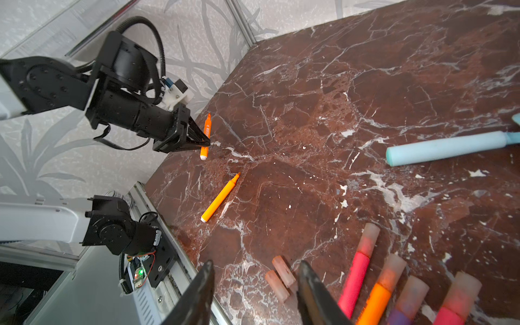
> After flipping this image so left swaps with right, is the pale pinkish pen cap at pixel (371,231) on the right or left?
Left.
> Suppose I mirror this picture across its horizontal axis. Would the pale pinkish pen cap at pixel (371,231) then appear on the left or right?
Right.
